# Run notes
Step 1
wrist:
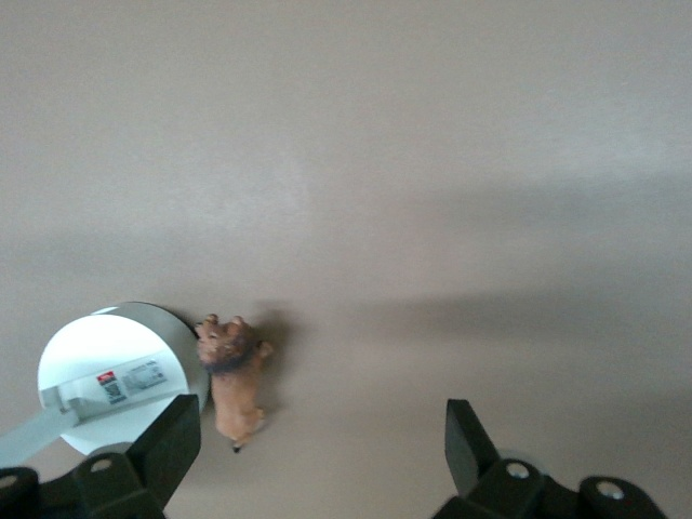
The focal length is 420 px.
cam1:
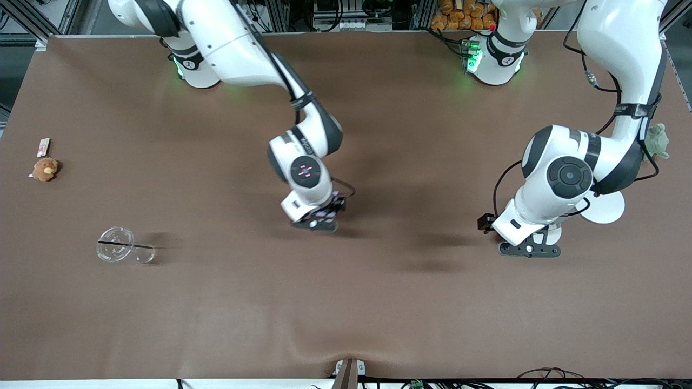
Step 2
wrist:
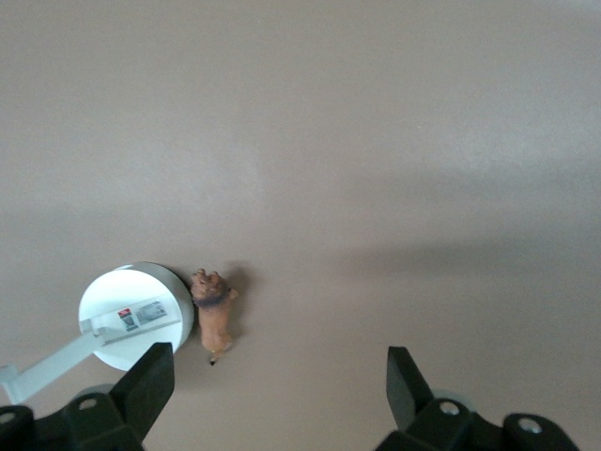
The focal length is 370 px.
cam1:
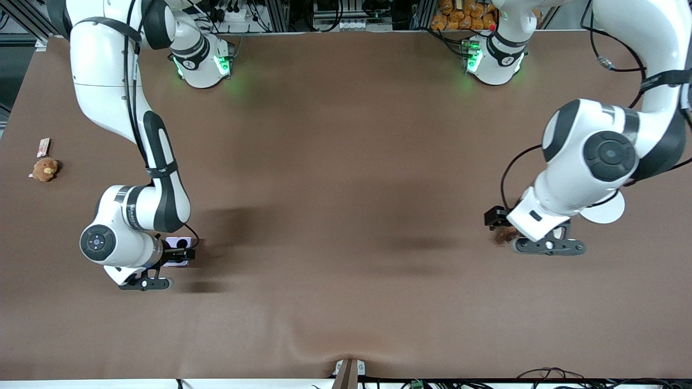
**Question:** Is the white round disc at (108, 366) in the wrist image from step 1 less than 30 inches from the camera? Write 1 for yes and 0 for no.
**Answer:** 1

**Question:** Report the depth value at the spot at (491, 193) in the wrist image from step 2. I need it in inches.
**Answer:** Depth: 15.5 inches.

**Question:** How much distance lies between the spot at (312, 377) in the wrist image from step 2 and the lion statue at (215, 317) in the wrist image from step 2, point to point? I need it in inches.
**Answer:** It's about 5.7 inches.

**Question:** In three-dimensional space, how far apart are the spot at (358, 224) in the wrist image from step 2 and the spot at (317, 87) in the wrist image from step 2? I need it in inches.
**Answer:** Around 6.0 inches.

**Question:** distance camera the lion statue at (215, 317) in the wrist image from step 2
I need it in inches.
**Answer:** Somewhere near 14.5 inches.

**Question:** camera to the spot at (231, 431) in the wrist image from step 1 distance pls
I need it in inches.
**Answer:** It's about 11.3 inches away.

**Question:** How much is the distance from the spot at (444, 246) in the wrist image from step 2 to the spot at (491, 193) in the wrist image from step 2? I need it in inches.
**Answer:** Best guess: 3.0 inches.

